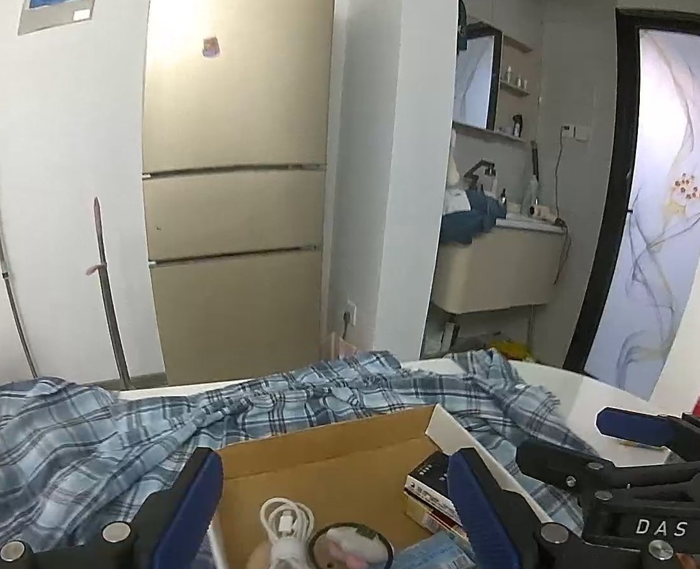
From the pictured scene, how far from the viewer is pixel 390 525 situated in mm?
276

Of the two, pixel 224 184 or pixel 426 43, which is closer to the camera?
pixel 224 184

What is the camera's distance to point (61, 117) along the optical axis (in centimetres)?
111.1

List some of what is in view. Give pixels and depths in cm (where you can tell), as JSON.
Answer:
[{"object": "open cardboard box", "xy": [329, 456], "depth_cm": 34.5}, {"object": "blue tissue pack", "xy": [423, 568], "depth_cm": 21.1}, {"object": "coiled white cable", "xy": [287, 559]}, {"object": "black hair tie", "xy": [350, 555]}, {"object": "blue plaid shirt", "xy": [79, 456], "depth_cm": 28.8}]

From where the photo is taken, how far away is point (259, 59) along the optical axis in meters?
0.942

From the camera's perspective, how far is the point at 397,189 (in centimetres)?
133.8

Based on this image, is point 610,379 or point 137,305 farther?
point 610,379

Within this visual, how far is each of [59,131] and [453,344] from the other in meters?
2.214

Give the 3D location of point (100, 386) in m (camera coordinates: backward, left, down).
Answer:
(-1.491, 1.137, 0.421)

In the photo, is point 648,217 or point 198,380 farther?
point 648,217

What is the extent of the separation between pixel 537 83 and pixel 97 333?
2.619 metres

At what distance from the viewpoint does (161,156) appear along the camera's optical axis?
0.925 m

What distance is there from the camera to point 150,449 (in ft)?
1.020

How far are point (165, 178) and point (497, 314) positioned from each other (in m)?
1.954

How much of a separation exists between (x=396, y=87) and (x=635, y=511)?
4.456 feet

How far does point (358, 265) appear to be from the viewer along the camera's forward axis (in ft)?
5.177

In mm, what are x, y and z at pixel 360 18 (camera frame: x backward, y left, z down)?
(-1363, -52, -1116)

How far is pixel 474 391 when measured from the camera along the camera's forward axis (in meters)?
0.435
